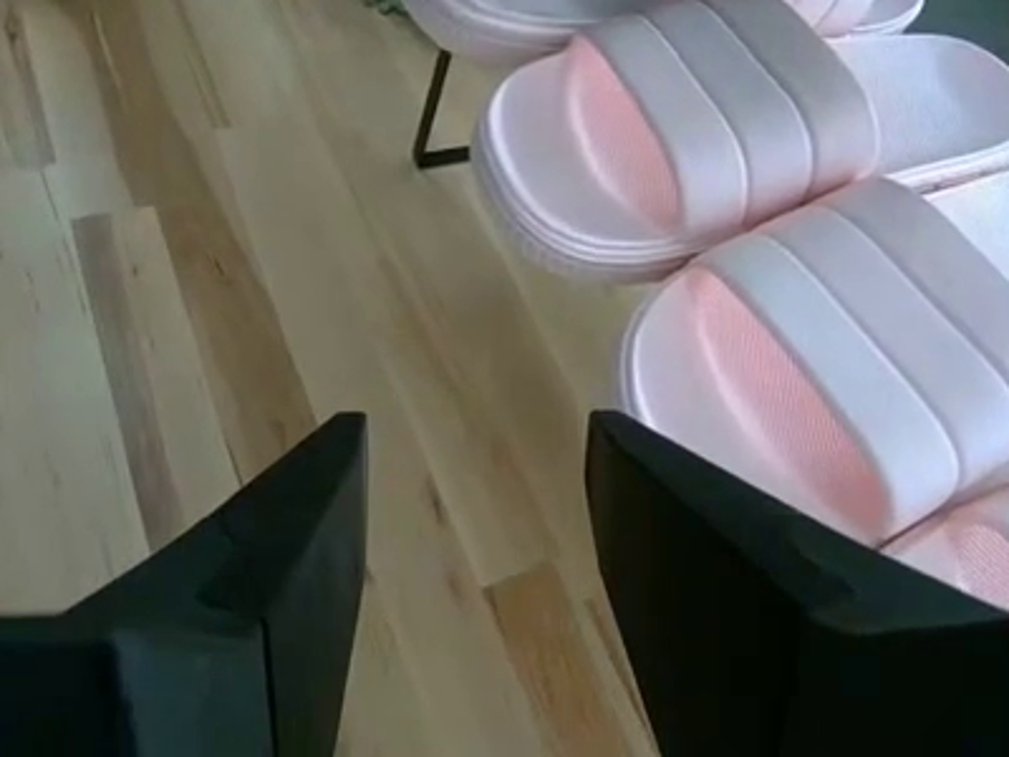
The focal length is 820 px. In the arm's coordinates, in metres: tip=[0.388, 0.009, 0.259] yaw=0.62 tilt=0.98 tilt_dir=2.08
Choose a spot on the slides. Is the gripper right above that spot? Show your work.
Slides: at (775, 102)
Where the gripper would land: (332, 728)
Error right in the picture ~ 0.120 m
Error up in the picture ~ 0.161 m
Picture right, in the arm's axes = (cos(yaw), sin(yaw)) = (cos(0.62), sin(0.62)) = (0.814, 0.581)
Picture up, in the arm's axes = (-sin(yaw), cos(yaw)) = (-0.581, 0.814)
Move = error right * picture right + error up * picture up = 0.120 * (0.814, 0.581) + 0.161 * (-0.581, 0.814) = (0.004, 0.201) m
Target = tip + move = (0.388, 0.009) + (0.004, 0.201) = (0.392, 0.210) m
Distance to move = sqrt(0.004**2 + 0.201**2) = 0.201 m
Lined up (within 0.02 m)? 0.201 >= 0.02, so no
